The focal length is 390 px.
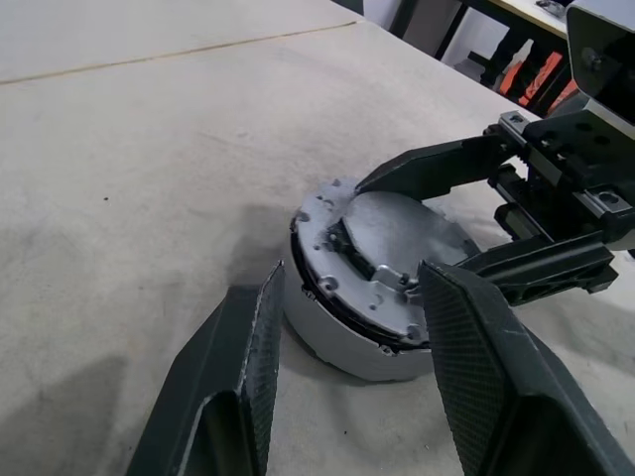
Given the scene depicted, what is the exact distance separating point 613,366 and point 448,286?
0.19 m

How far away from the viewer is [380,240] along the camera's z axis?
0.15 meters

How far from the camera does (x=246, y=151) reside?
0.23 metres

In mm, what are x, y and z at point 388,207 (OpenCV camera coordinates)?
(30, -14, 166)

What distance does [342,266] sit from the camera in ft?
0.46

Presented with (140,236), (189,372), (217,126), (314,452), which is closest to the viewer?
(189,372)

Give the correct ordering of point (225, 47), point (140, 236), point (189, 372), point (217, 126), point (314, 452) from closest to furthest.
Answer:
point (189, 372) < point (314, 452) < point (140, 236) < point (217, 126) < point (225, 47)

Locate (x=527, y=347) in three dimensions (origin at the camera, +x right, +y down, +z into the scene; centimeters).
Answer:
(3.5, 1.8, 6.4)

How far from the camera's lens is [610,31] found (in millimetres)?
127

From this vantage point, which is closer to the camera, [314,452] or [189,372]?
[189,372]

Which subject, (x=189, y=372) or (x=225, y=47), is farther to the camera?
(x=225, y=47)

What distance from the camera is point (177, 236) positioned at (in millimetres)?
169

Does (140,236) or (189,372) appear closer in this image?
(189,372)

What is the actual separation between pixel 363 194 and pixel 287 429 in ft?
0.32

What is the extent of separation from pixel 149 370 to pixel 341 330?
6.7 centimetres

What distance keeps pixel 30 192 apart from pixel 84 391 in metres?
0.09

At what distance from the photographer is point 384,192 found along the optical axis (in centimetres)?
17.3

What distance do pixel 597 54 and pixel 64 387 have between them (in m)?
0.21

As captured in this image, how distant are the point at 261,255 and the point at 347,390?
70 mm

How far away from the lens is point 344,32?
47.2 centimetres

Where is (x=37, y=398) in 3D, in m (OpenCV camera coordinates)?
(-0.083, 0.047, 0.113)

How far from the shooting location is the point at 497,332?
0.218ft

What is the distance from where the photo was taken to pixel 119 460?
0.11 meters
